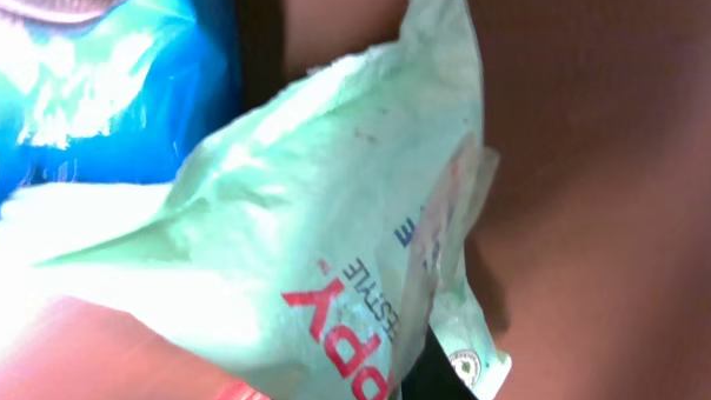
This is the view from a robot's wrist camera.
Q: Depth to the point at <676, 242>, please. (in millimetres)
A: 147 mm
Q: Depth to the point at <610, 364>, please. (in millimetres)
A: 169 mm
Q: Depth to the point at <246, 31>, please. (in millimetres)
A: 79 mm
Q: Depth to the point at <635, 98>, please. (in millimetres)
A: 113 mm
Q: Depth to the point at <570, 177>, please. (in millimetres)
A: 119 mm
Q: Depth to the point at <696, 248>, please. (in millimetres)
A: 152 mm
